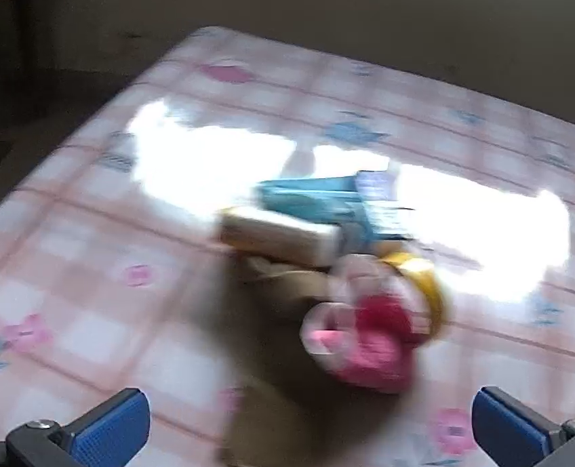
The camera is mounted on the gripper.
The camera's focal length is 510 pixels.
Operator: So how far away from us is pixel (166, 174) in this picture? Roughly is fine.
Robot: Approx. 16 inches.
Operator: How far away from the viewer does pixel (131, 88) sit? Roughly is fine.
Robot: Approx. 20 inches.
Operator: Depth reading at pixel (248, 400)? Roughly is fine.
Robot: Approx. 11 inches.
